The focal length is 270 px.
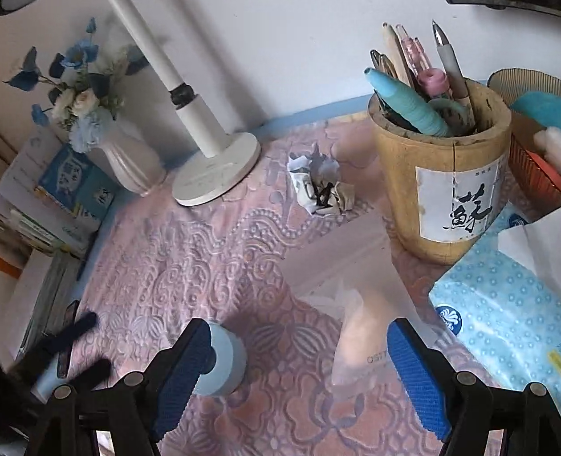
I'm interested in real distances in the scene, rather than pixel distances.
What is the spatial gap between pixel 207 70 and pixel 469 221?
0.429m

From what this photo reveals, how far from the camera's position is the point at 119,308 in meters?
0.355

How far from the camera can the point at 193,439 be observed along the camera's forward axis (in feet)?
0.659

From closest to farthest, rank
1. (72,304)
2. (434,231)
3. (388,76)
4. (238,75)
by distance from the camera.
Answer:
1. (388,76)
2. (434,231)
3. (238,75)
4. (72,304)

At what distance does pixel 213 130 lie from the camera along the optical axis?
41.6cm

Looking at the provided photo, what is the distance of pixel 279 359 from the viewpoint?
0.717 ft

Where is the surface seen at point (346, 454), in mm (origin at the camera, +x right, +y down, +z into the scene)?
(47, 168, 149)

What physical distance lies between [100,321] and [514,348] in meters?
0.513

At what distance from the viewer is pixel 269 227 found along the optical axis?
31.0 centimetres

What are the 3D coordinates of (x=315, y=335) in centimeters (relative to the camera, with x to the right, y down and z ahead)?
(2.8, 9.0, 21.7)

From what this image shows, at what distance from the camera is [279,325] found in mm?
237

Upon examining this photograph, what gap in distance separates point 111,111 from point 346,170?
407 mm

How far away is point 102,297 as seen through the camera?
39.5 cm

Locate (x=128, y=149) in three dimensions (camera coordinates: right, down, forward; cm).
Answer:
(-29.0, -15.2, 45.1)

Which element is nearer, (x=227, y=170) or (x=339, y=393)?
(x=339, y=393)

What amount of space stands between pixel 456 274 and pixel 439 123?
0.304 feet

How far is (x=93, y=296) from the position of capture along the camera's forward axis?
0.413 m

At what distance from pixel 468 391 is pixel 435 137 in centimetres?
11.7

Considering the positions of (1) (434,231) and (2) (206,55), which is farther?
(2) (206,55)

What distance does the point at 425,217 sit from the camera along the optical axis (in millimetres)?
164

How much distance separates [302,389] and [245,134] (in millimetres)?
395

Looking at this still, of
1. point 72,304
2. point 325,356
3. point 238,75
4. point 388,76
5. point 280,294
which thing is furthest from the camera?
point 72,304
